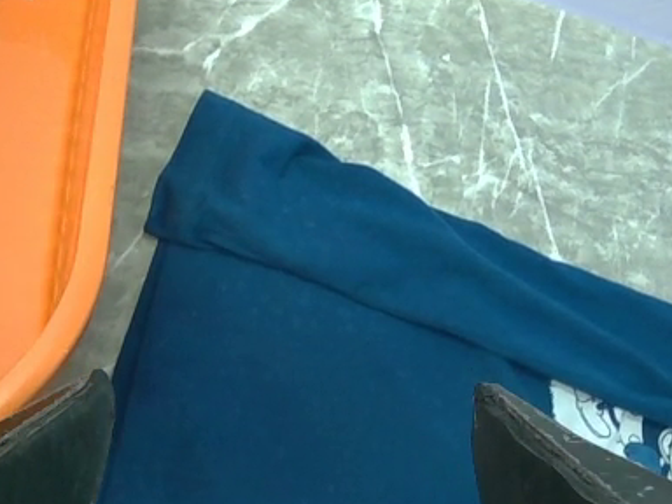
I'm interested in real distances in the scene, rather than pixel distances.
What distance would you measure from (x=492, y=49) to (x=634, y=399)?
0.292 m

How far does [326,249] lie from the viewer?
16.23 inches

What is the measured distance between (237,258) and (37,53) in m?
0.158

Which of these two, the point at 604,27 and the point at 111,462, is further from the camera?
the point at 604,27

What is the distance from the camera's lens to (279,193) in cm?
41.3

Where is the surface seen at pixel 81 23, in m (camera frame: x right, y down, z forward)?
(-0.148, -0.132, 0.405)

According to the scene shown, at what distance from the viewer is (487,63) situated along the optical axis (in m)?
0.556

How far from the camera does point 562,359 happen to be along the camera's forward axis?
0.448m

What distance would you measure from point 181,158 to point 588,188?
12.59 inches

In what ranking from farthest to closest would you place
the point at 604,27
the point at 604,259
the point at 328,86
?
1. the point at 604,27
2. the point at 604,259
3. the point at 328,86

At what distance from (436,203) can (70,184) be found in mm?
241

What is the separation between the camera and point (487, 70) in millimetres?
553

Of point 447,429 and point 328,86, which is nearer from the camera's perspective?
point 447,429

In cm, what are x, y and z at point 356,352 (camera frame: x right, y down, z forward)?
(1.2, 5.9, 39.9)

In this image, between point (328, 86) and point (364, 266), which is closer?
point (364, 266)

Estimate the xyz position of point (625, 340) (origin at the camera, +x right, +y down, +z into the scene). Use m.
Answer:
(0.205, 0.063, 0.485)

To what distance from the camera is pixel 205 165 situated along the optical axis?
0.400m

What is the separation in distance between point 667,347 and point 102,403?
45.8 centimetres

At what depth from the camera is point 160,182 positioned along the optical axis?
388mm

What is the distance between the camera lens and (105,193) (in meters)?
0.199

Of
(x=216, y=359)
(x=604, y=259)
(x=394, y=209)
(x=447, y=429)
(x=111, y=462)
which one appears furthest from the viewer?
(x=604, y=259)

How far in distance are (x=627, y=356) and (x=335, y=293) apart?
0.718 ft

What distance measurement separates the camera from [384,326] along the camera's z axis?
41.3 centimetres
